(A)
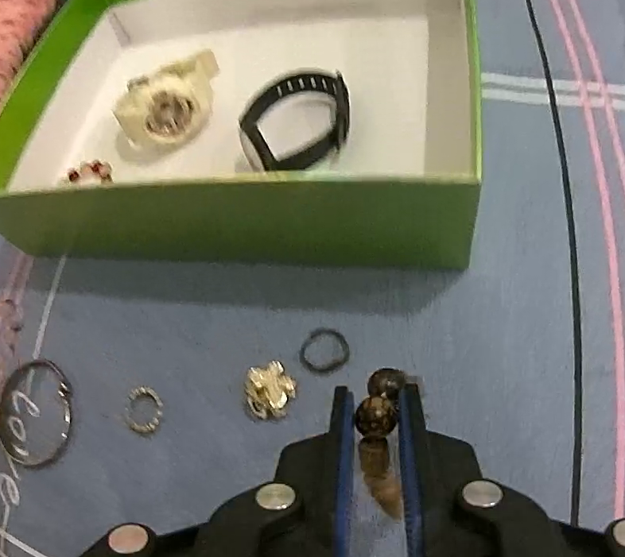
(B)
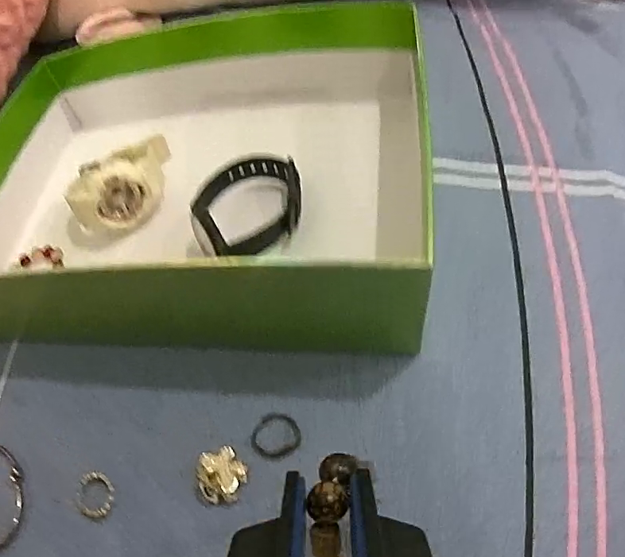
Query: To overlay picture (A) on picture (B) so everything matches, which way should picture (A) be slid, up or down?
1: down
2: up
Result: 1
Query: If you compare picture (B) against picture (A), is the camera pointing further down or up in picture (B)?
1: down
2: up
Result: 2
